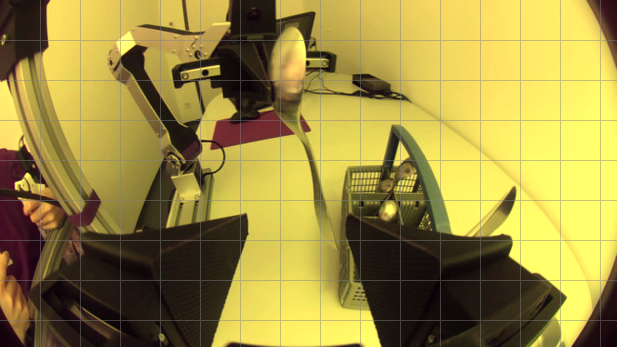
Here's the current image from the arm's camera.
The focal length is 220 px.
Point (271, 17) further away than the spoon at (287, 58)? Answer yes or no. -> yes
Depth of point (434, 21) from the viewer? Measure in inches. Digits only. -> 25.0
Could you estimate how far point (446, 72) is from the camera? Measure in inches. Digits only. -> 26.8
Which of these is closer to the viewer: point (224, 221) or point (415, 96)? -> point (224, 221)
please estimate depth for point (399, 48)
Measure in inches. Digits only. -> 36.2
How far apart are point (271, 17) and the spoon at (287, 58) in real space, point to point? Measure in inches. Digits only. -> 4.4
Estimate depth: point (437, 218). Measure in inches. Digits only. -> 6.2
